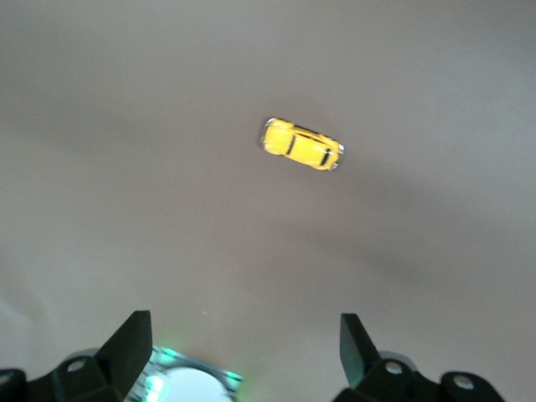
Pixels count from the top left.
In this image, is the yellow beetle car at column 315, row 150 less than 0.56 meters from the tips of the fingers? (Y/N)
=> Y
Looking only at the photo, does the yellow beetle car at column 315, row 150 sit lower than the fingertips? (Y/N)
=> N
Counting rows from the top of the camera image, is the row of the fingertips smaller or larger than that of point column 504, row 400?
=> smaller
